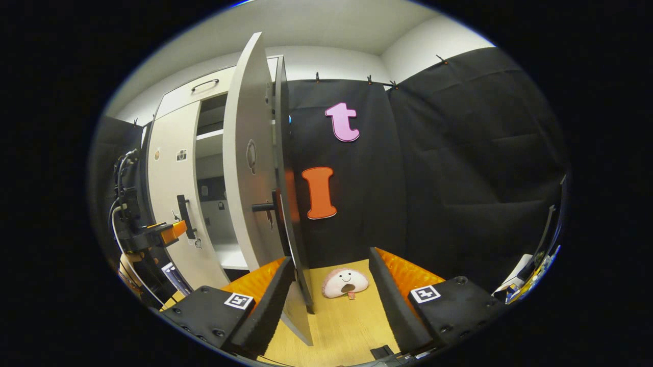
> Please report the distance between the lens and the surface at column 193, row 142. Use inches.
Approx. 8.4 in.
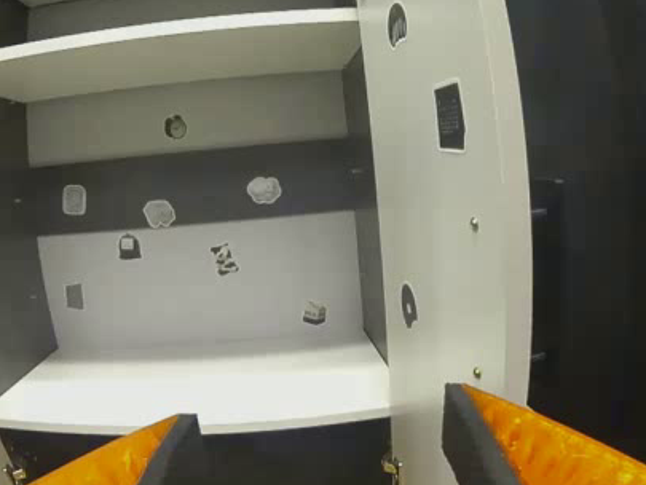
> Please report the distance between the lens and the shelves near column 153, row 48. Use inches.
Approx. 11.3 in.
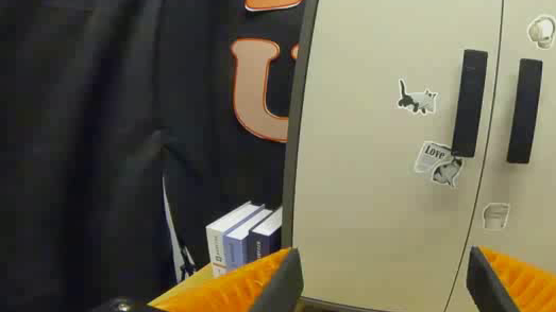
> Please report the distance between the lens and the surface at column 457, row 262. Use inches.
Approx. 17.3 in.
